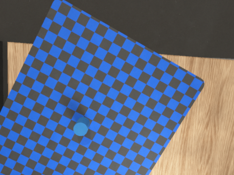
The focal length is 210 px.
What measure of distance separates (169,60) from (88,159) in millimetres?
264

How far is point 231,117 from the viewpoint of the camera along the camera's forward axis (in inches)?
16.89

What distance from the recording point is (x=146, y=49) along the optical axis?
0.404 m

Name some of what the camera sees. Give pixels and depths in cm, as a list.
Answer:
- cylinder (81, 126): 39.1 cm

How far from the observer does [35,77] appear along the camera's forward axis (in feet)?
1.345

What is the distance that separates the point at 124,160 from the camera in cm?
44.1

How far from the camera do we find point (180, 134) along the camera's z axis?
1.423 ft

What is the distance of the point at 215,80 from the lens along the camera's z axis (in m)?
0.416

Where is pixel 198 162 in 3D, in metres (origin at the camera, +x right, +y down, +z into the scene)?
(0.174, 0.163, 0.445)

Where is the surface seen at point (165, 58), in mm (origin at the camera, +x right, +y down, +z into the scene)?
(96, -56, 407)

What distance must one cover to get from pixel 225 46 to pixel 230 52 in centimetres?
4.3

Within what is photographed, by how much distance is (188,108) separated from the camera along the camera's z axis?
42.4cm

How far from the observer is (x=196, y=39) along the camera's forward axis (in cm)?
106.0
